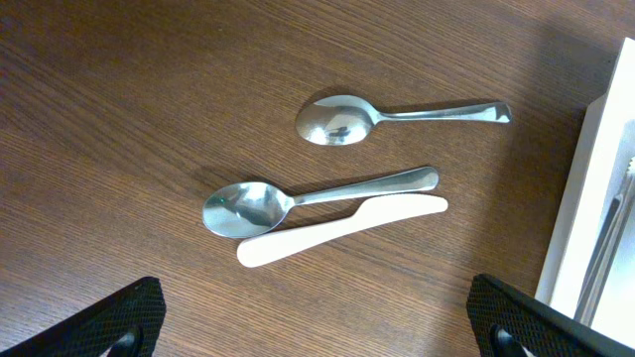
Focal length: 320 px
<question>From the viewpoint of this shot, is pixel <557, 164> under 40 cm away?</question>
<answer>yep</answer>
<question>What depth does the camera see pixel <148, 327> at?</question>
<answer>~8.7 cm</answer>
<question>Pixel <24, 140> is it farther from camera than pixel <507, 322>?</question>
<answer>yep</answer>
<question>Looking at this photo, what's the depth of pixel <51, 126>?</question>
<answer>~24.8 cm</answer>
